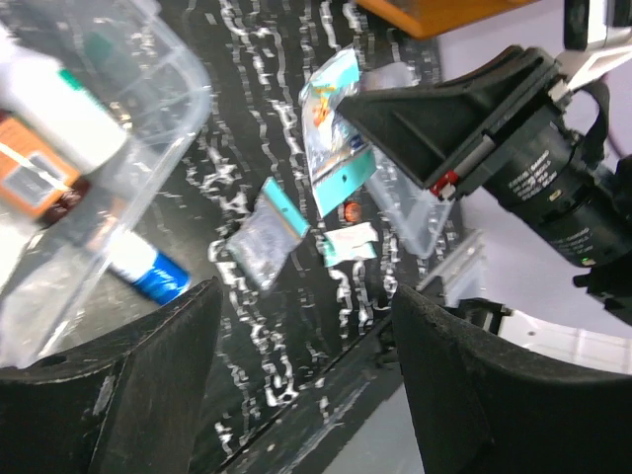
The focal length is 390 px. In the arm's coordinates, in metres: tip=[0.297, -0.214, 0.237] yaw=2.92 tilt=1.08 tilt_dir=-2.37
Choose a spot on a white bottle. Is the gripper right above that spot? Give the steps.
White bottle: pixel (40, 91)
Spot straight below the gripper: (121, 256)
Gap right in the image ~ -0.051 m
Gap up in the image ~ 0.104 m
Image right, in the arm's axes = (cos(yaw), sin(yaw)) = (cos(2.92), sin(2.92)) = (-0.976, 0.220)
Image up, in the arm's axes = (-sin(yaw), cos(yaw)) = (-0.220, -0.976)
Move = gap right * image right + gap up * image up = -0.051 * (-0.976, 0.220) + 0.104 * (-0.220, -0.976) = (0.027, -0.113) m
New position = tip + move = (0.297, -0.214) + (0.027, -0.113) = (0.324, -0.327) m
Length of the move = sqrt(0.027**2 + (-0.113)**2) = 0.116 m
Lined up (within 0.02 m)? 0.116 >= 0.02, so no
